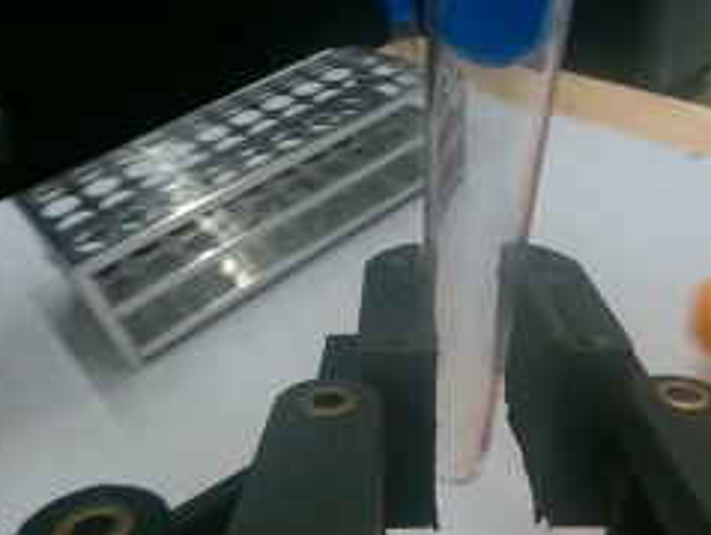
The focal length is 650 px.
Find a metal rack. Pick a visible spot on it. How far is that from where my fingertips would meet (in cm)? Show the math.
Where the fingertips would meet: at (471, 345), depth ≈ 11.2 cm
Metal rack: at (171, 225), depth ≈ 32.5 cm
Ahead = object depth - fingertip depth = 32.5 - 11.2 = 21.3 cm
Right of the fingertips ≈ -13.3 cm
Down from the fingertips ≈ -4.7 cm
Distance = √(ahead² + right² + down²) = √(21.3² + (-13.3)² + (-4.7)²) = 25.5 cm
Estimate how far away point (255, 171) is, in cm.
34.4
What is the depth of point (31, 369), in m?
0.36
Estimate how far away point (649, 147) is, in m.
0.44
